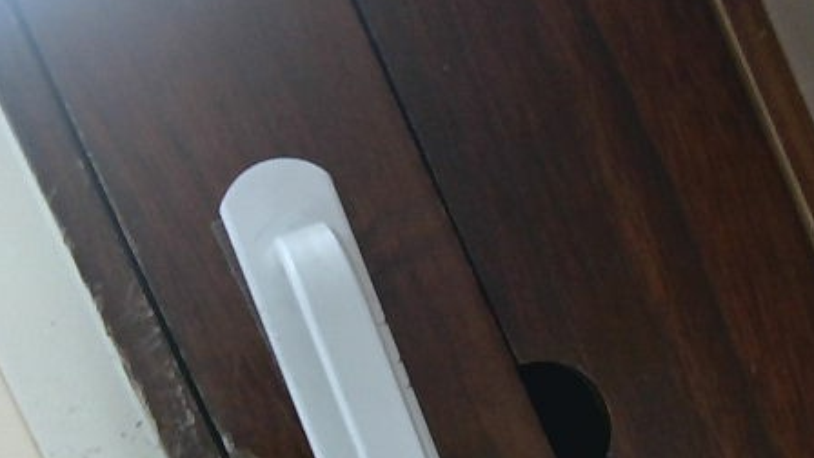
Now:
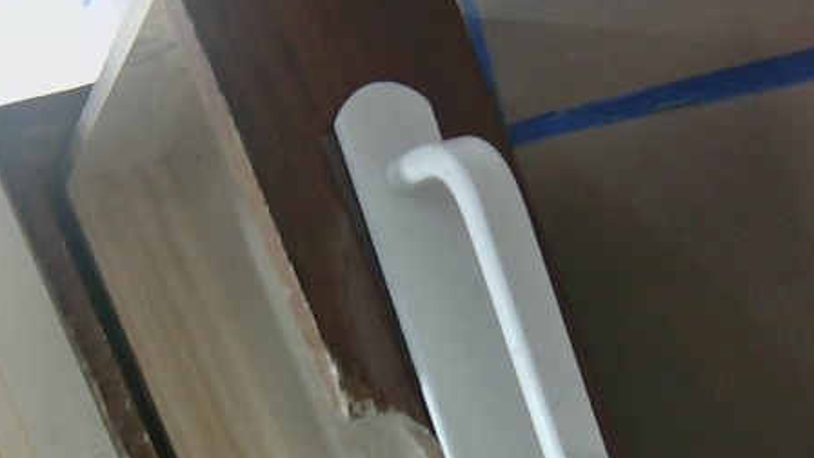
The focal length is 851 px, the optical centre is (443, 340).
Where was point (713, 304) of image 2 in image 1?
out of view
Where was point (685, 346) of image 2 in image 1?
out of view
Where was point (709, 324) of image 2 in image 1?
out of view
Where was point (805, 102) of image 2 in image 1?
out of view
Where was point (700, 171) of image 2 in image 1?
out of view
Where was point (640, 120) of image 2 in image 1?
out of view
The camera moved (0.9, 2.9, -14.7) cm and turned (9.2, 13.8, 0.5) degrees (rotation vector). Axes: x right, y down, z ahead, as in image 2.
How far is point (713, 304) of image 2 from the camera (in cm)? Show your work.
Match in image 1: out of view, so can't triangulate
Estimated depth ≈ 33.3 cm
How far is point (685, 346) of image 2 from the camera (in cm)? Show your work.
Match in image 1: out of view, so can't triangulate
Estimated depth ≈ 35.4 cm
